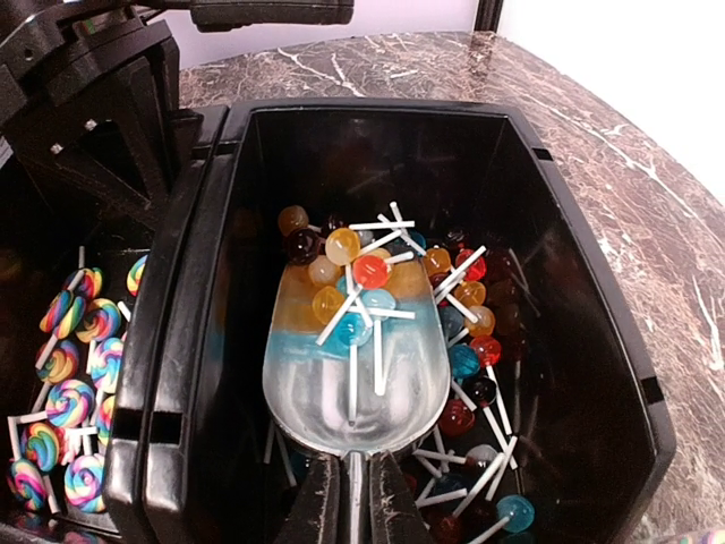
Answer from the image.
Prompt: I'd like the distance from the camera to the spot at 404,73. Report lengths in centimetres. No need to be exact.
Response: Approx. 37 cm

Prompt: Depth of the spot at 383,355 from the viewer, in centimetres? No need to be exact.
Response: Approx. 13 cm

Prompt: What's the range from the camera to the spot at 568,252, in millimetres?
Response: Approx. 104 mm

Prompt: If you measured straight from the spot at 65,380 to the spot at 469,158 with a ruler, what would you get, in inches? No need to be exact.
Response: Approx. 8 in

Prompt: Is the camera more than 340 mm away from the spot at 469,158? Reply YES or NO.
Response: NO

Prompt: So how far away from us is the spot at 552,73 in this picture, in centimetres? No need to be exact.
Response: Approx. 42 cm

